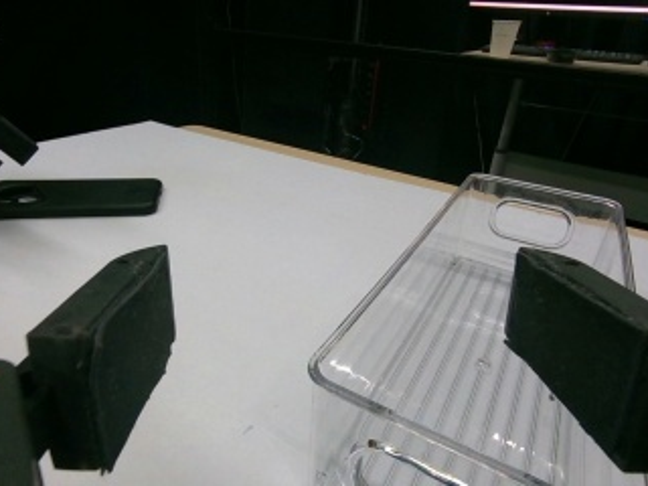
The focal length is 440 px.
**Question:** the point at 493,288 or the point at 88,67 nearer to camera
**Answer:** the point at 493,288

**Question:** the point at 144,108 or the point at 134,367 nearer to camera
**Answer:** the point at 134,367

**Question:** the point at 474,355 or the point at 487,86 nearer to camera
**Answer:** the point at 474,355

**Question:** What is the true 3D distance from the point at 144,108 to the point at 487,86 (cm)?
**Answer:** 129.6cm

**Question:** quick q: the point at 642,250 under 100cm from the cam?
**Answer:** yes

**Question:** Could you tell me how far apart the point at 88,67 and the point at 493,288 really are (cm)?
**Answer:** 129.8cm

